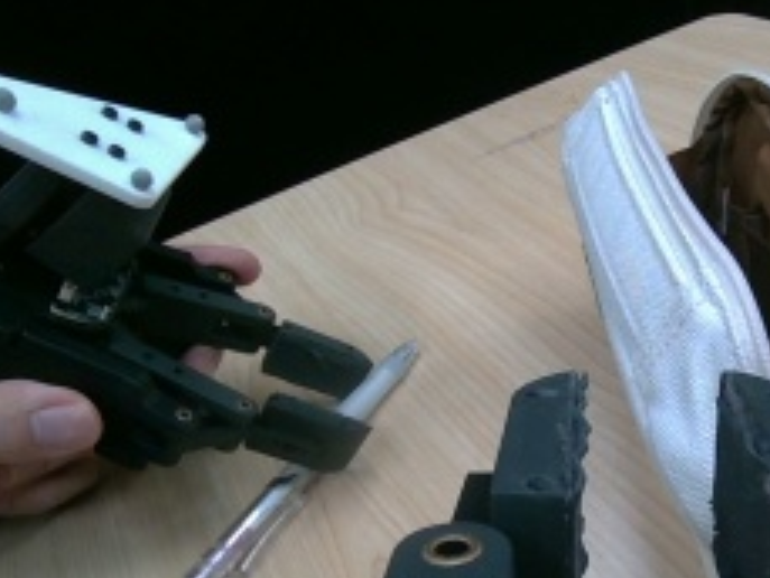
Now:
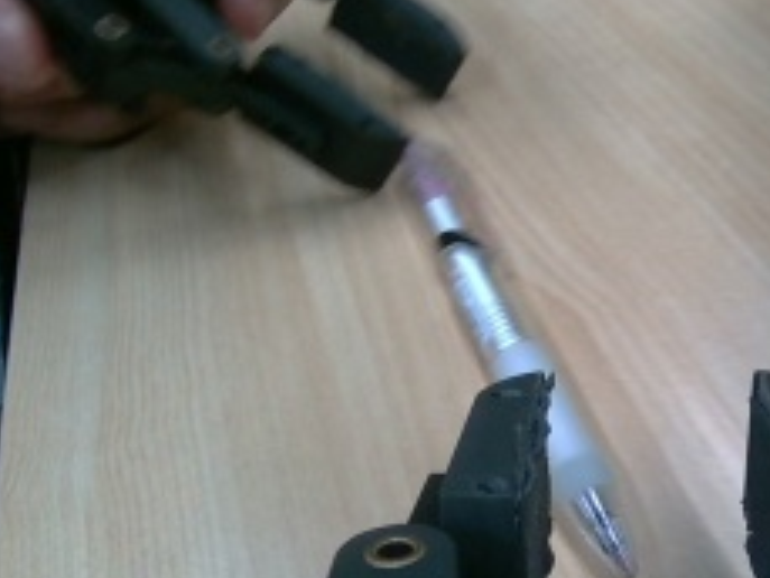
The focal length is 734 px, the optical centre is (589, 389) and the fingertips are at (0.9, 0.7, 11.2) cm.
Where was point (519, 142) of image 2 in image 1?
[379, 451]
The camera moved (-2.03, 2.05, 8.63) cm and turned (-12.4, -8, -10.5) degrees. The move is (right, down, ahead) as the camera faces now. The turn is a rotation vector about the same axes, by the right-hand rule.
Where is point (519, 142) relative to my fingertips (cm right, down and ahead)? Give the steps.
In image 1: (379, 451)
Lens distortion: small
Corrected for the turn = (379, 451) rotated by (12.4, 8, 10.5) degrees = (491, 263)
Shift in y = 263 − 142 = 121 px
Pixels from centre = 263 − 389 = -126 px
Depth = (focal length × move down − pixels from centre × move ahead) ÷ shift = (734 × 2.05 − (-126) × 8.63) ÷ 121 = (1504.7 − (-1087.38)) ÷ 121 = 2592.08 ÷ 121 = 21.4 cm
Right of the camera = (x − centre x) × depth ÷ focal length = (519 − 589) × 21.4 ÷ 734 = -2.0 cm
Down from the camera = (y − centre y) × depth ÷ focal length = (142 − 389) × 21.4 ÷ 734 = -7.2 cm
From the fingertips = (right, down, depth) − fingertips = (-2.0, -7.2, 21.4) − (0.9, 0.7, 11.2) = (-2.9, -7.9, 10.2) cm
Between the fingers? no
